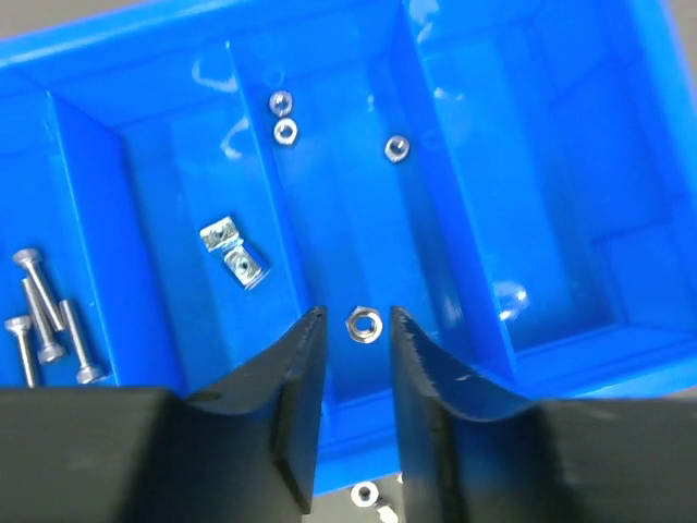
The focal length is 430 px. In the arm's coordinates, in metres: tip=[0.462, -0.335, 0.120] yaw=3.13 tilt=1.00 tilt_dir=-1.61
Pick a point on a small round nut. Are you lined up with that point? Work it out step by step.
Small round nut: pixel (359, 335)
Going straight down, the gripper lands at: (353, 317)
Gap right in the image ≈ 0.003 m
Gap up in the image ≈ -0.010 m
Image right, in the arm's axes = (cos(yaw), sin(yaw)) = (cos(3.13), sin(3.13)) = (-1.000, 0.012)
Image up, in the arm's axes = (-sin(yaw), cos(yaw)) = (-0.012, -1.000)
Move = gap right · image right + gap up · image up = 0.003 · (-1.000, 0.012) + (-0.010) · (-0.012, -1.000) = (-0.003, 0.010) m
Goal = tip + move = (0.462, -0.335) + (-0.003, 0.010) = (0.459, -0.325) m
Distance to move = √((-0.003)² + 0.010²) = 0.010 m
Lined up (within 0.02 m)? 0.010 < 0.02, so yes
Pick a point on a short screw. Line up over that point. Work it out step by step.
Short screw: pixel (27, 258)
Going straight down, the gripper lands at: (353, 317)
Gap right in the image ≈ -0.178 m
Gap up in the image ≈ 0.032 m
Image right, in the arm's axes = (cos(yaw), sin(yaw)) = (cos(3.13), sin(3.13)) = (-1.000, 0.012)
Image up, in the arm's axes = (-sin(yaw), cos(yaw)) = (-0.012, -1.000)
Move = gap right · image right + gap up · image up = -0.178 · (-1.000, 0.012) + 0.032 · (-0.012, -1.000) = (0.178, -0.034) m
Goal = tip + move = (0.462, -0.335) + (0.178, -0.034) = (0.640, -0.369) m
Distance to move = √(0.178² + (-0.034)²) = 0.181 m
Lined up before the move (within 0.02 m)? 0.181 ≥ 0.02, so no
